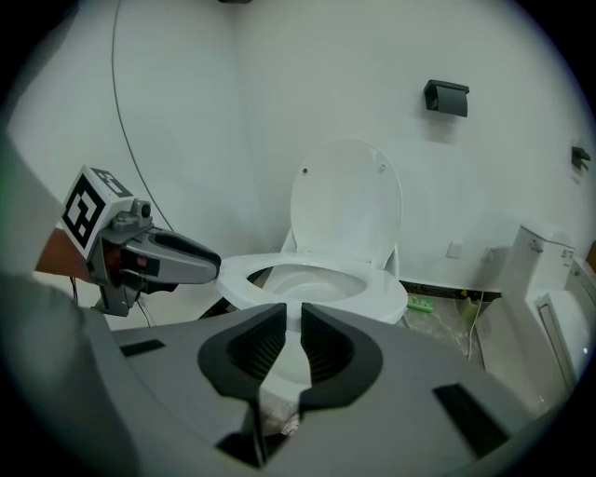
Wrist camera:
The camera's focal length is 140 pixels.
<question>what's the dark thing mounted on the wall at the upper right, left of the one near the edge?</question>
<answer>a black toilet paper holder</answer>
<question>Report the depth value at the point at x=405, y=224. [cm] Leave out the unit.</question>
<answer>60.9</answer>
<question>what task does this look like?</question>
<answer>Someone seems to be using handheld grippers to work on or around a toilet, maybe raising or lowering its seat or lid.</answer>
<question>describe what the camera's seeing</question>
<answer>A wrist-level fisheye view of a white-walled room with a white toilet whose lid is up, a second handheld gripper with a marker cube on the left, and more white fixtures on the right.</answer>
